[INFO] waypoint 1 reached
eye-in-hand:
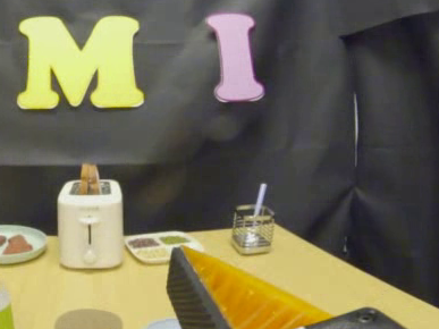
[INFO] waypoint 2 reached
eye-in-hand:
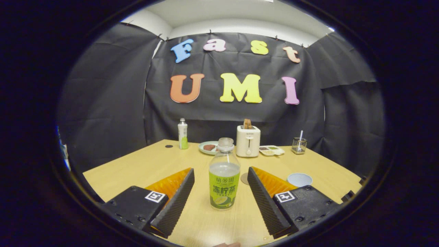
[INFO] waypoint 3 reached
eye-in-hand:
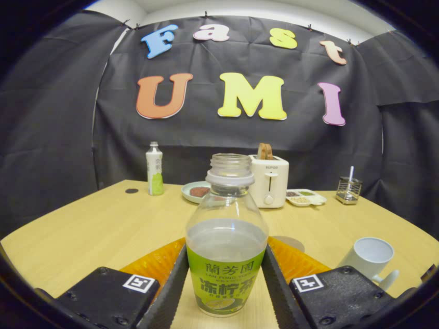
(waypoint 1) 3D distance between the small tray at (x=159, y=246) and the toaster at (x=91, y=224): 7.3 inches.
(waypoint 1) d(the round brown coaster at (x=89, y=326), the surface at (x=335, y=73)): 41.5 inches.
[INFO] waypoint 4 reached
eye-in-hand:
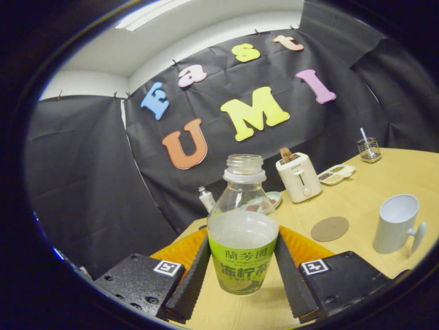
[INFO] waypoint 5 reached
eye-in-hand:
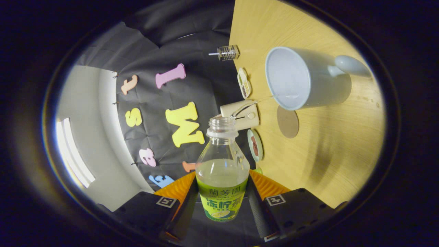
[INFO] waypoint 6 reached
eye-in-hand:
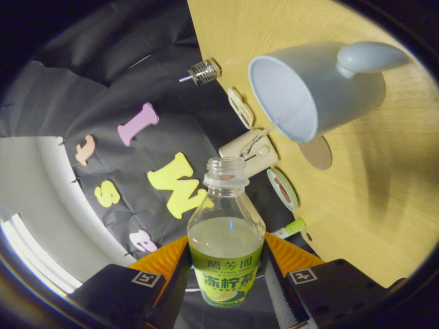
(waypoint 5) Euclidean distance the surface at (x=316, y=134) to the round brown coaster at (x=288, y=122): 4.3 inches.
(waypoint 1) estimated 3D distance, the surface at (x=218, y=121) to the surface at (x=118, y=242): 19.7 inches.
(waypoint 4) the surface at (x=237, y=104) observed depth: 30.9 inches.
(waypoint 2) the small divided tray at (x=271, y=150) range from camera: 23.6 inches.
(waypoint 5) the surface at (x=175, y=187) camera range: 3.4 inches.
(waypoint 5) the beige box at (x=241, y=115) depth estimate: 17.5 inches.
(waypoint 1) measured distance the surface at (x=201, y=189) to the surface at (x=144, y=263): 14.5 inches.
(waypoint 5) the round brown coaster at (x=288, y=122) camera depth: 10.5 inches.
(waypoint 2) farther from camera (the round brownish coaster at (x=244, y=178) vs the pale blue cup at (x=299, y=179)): The round brownish coaster.
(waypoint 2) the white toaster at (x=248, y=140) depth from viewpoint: 21.1 inches.
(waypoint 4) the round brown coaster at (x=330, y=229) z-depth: 9.1 inches.
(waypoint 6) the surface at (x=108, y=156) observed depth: 33.0 inches.
